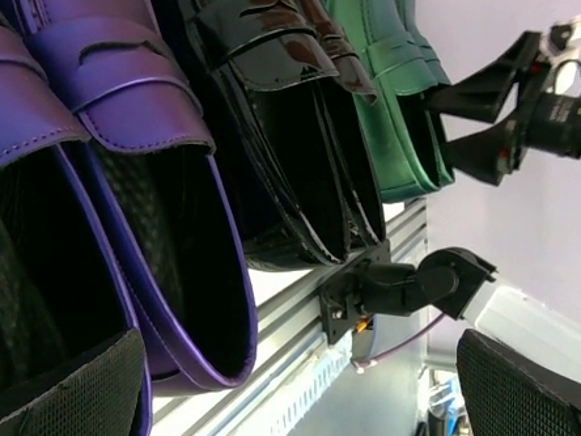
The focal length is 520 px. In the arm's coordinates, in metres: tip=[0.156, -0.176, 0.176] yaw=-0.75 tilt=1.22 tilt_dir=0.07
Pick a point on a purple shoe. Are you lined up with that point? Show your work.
Purple shoe: pixel (83, 16)
Going straight down, the gripper lands at: (19, 295)
Error right in the image: about 0.013 m
Error up in the image: about 0.108 m
Image right, in the arm's axes = (cos(yaw), sin(yaw)) = (cos(-0.75), sin(-0.75)) = (0.732, -0.682)
Image up, in the arm's axes = (-sin(yaw), cos(yaw)) = (0.682, 0.732)
Move = error right * image right + error up * image up = 0.013 * (0.732, -0.682) + 0.108 * (0.682, 0.732) = (0.083, 0.070) m
Target = tip + move = (0.156, -0.176) + (0.083, 0.070) = (0.239, -0.106) m
Length of the move = sqrt(0.083^2 + 0.070^2) = 0.109 m
Lined up (within 0.02 m)? 0.109 >= 0.02, so no
